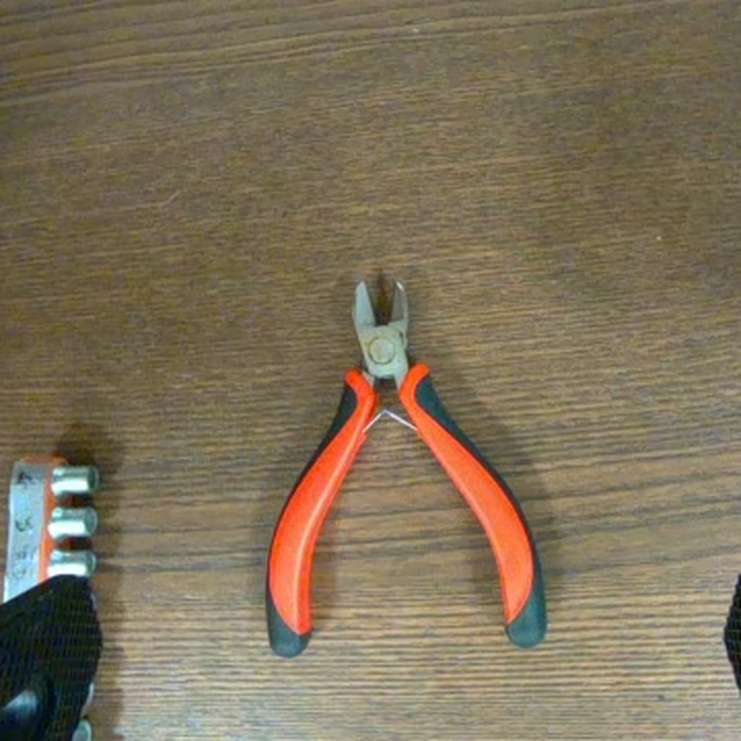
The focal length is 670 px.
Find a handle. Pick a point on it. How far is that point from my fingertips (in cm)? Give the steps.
Where the fingertips would meet: pixel (411, 609), depth ≈ 9.5 cm
Handle: pixel (482, 486), depth ≈ 18.1 cm
Forward = object depth - fingertip depth = 18.1 - 9.5 = 8.6 cm
Right of the fingertips ≈ 1.8 cm
Down from the fingertips ≈ -0.3 cm
Total distance = √(forward² + right² + down²) = √(8.6² + 1.8² + (-0.3)²) = 8.8 cm
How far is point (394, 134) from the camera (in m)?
0.212
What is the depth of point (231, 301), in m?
0.212
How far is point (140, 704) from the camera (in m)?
0.198
